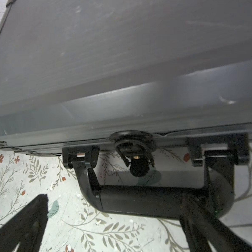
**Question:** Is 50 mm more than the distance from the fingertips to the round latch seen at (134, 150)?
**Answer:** Yes.

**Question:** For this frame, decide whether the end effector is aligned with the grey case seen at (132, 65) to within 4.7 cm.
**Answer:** No.

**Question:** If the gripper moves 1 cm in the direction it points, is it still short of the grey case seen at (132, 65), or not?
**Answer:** Yes.

